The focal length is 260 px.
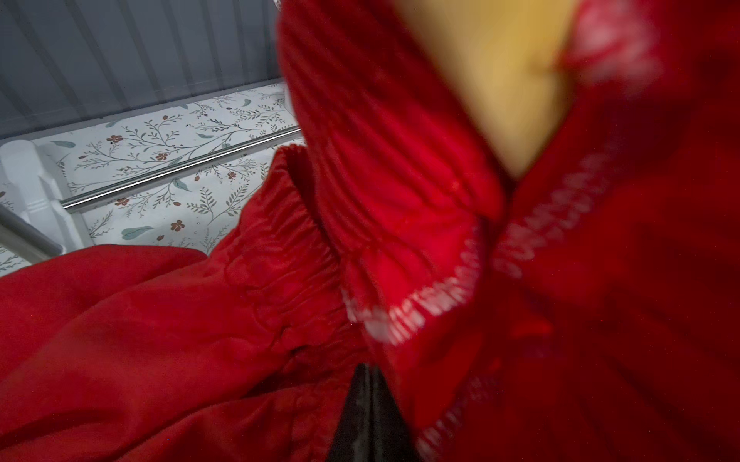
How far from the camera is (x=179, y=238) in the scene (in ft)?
1.091

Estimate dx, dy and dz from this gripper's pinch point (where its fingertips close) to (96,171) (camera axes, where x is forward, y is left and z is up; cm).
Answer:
(26.3, 37.8, 12.7)

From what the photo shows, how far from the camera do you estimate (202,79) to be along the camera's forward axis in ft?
1.669

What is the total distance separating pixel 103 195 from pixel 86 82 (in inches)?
8.56

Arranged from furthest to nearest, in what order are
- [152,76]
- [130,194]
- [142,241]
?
[152,76] > [130,194] > [142,241]

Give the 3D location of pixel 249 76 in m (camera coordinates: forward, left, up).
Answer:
(0.568, 0.263, 0.318)

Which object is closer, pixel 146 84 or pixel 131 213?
pixel 131 213

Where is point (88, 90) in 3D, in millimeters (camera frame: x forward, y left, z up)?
(407, 443, 207)

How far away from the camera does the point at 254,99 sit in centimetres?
52.4

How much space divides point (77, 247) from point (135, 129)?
0.225 m

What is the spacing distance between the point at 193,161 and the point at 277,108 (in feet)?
0.678

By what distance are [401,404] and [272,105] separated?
57.5 centimetres

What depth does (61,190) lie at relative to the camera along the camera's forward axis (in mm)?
322

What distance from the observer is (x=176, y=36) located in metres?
0.439

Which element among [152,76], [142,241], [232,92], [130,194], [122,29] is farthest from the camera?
[232,92]

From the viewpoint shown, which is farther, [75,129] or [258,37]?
[258,37]

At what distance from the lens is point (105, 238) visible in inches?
12.26

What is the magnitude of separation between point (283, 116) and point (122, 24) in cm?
24.8

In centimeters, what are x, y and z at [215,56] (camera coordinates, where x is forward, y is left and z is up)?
(49.8, 29.7, 31.4)

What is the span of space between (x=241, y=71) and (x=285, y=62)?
0.612m

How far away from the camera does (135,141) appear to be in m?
0.401

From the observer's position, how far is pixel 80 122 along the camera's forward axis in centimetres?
39.7

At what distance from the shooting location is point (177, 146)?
41.4 centimetres

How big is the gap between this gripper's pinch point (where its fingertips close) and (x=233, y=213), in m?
0.344

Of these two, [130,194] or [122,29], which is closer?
[130,194]
